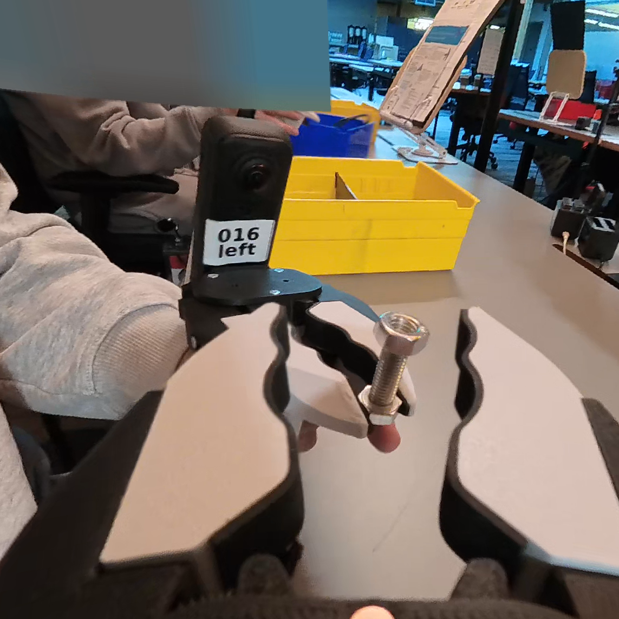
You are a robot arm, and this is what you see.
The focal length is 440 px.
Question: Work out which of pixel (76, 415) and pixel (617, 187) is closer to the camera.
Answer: pixel (76, 415)

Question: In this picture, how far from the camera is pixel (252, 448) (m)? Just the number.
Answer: 0.080

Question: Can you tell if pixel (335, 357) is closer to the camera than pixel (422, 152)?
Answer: Yes

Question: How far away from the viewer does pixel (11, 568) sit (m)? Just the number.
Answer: 0.065

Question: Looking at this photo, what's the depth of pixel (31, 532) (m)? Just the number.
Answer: 0.070

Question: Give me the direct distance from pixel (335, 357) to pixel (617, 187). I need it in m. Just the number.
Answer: 2.776

